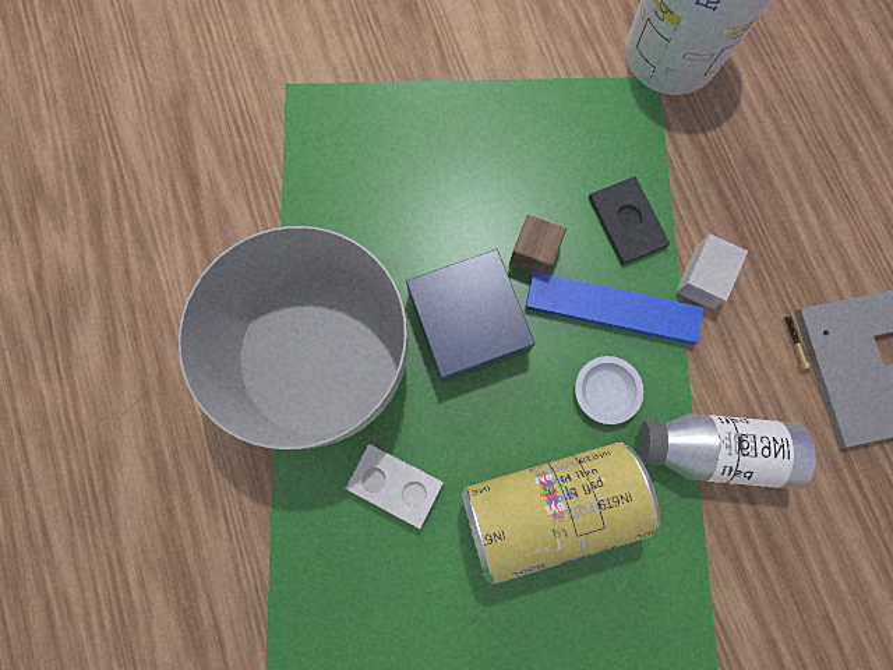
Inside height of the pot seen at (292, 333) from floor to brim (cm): 8.4
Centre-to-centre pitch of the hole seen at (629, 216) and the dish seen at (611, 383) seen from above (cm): 14.3
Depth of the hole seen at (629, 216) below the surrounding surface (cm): 0.6
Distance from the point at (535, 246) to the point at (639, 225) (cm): 9.5
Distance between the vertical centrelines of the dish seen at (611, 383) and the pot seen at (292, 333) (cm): 22.3
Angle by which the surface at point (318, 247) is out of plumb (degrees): 4
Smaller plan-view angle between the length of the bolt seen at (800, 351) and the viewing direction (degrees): 14
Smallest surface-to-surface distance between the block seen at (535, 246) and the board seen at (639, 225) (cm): 3.8
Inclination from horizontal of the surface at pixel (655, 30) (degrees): 88
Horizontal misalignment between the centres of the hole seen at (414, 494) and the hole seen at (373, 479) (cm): 3.1
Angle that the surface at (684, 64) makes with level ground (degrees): 88
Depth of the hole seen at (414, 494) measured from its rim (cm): 0.5
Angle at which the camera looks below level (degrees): 79
